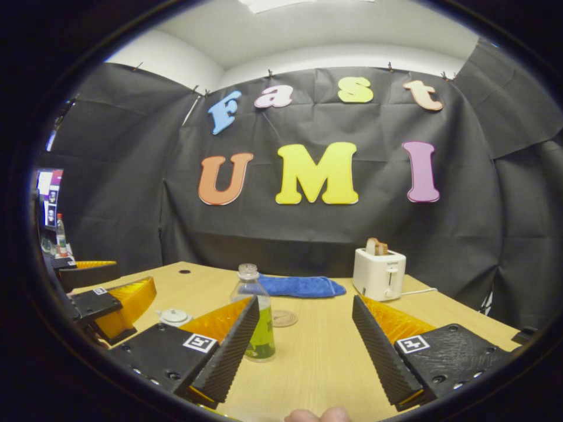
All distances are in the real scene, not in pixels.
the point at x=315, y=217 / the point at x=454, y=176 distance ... 666 mm
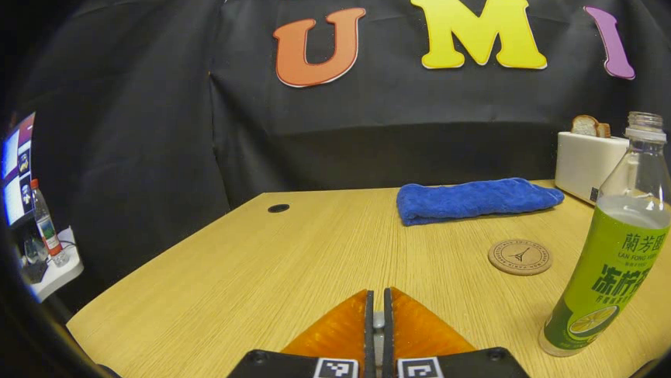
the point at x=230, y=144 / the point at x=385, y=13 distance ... 683 mm
